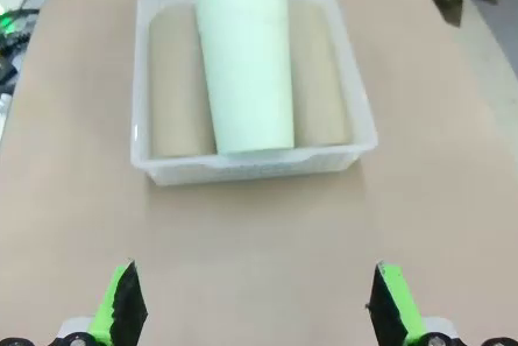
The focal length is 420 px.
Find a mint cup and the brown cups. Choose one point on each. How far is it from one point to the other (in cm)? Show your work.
Mint cup: at (248, 55), depth ≈ 32.3 cm
Brown cups: at (177, 84), depth ≈ 37.0 cm
Difference in the image plane ≈ 6.6 cm
Depth difference = 37.0 - 32.3 = 4.7 cm
Straight-line distance = √(difference in the image plane² + depth difference²) = √(6.6² + 4.7²) = 8.1 cm
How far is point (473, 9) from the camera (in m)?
1.895
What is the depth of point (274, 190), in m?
0.408
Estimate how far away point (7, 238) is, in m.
0.369
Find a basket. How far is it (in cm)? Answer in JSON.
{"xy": [254, 163], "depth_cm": 34.8}
